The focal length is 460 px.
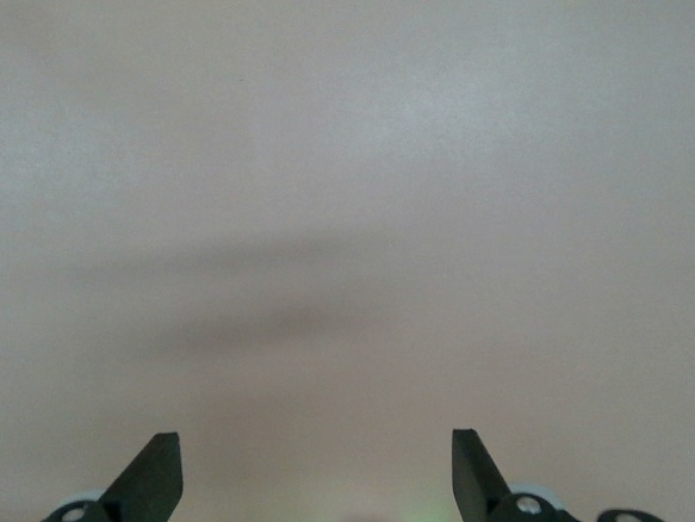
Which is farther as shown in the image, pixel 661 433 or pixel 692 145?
pixel 661 433

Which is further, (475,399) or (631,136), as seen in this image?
(475,399)

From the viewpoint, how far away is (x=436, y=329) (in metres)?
0.64

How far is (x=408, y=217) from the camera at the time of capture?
0.60 meters

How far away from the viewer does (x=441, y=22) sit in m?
0.55

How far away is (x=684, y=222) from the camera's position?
1.943 ft

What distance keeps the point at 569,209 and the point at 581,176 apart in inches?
1.67

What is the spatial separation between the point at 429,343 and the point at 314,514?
33.4 cm

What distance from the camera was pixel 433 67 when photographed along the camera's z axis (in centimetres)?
56.4

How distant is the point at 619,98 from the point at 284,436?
0.64m

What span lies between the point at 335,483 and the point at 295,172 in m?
0.47

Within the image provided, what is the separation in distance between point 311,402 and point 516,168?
0.43 meters

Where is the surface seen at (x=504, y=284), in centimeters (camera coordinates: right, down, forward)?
(21.2, 3.1, 61.9)

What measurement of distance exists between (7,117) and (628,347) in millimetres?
884

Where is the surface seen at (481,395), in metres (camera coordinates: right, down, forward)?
(0.191, 0.192, 0.656)

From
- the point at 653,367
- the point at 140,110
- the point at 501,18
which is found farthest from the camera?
the point at 653,367

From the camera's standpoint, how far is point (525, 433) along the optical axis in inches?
26.23

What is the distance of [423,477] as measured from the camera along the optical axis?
0.69 m

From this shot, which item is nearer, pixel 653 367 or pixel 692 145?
pixel 692 145

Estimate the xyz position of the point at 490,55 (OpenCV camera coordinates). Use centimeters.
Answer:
(17.3, -24.9, 55.9)

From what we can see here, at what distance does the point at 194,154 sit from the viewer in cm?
59.6

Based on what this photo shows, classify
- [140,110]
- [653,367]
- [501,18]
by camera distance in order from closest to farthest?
[501,18] → [140,110] → [653,367]

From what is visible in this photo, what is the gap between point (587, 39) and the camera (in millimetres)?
551
